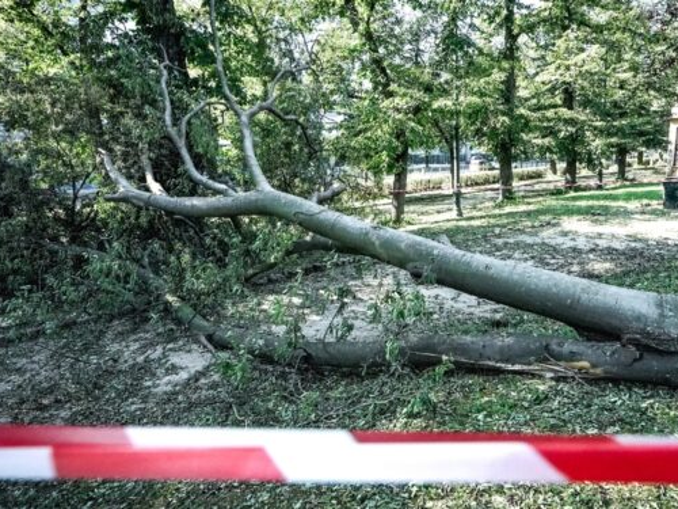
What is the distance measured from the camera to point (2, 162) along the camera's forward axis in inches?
314

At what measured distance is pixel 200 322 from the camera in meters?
5.54

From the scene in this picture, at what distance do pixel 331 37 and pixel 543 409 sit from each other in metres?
14.4

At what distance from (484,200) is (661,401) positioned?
19265mm

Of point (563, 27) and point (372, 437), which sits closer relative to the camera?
point (372, 437)

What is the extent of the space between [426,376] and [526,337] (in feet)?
2.57

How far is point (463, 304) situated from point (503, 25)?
1724 centimetres

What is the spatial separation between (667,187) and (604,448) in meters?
15.1

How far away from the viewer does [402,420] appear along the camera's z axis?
10.1 ft

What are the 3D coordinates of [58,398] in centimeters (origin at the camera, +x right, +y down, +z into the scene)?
(-254, 132, 474)

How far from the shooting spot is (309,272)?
878 centimetres

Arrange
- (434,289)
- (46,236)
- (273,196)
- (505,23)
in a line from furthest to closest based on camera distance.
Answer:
(505,23), (46,236), (434,289), (273,196)

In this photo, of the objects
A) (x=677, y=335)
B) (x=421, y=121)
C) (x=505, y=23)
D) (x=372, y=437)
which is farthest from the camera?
(x=505, y=23)

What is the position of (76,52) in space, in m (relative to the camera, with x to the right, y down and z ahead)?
(-4.74, -3.70, 9.39)

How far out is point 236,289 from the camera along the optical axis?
5695 millimetres

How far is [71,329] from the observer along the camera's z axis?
22.5ft

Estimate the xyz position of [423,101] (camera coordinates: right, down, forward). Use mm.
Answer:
(2569, -4587, 14165)

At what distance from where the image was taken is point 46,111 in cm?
810

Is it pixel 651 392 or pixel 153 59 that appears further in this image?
pixel 153 59

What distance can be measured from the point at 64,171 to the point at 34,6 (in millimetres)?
6140

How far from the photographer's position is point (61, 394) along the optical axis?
4804mm

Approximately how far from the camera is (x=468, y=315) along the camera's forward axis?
5.34 meters

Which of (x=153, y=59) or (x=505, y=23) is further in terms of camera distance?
(x=505, y=23)
